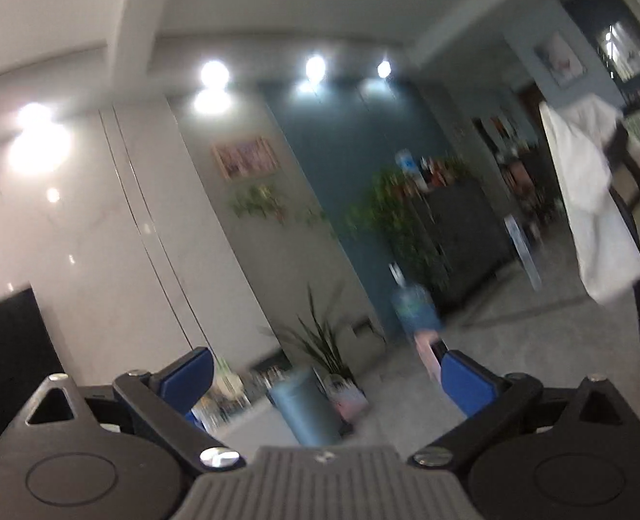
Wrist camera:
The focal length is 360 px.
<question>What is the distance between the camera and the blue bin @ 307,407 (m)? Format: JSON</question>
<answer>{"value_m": 1.52}</answer>
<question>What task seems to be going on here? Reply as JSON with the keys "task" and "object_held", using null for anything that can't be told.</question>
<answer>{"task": null, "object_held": null}</answer>
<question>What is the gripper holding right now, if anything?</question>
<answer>Nothing</answer>
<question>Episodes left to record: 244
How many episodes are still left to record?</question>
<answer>244 episodes</answer>
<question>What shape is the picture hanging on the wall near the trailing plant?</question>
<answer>Rectangular</answer>
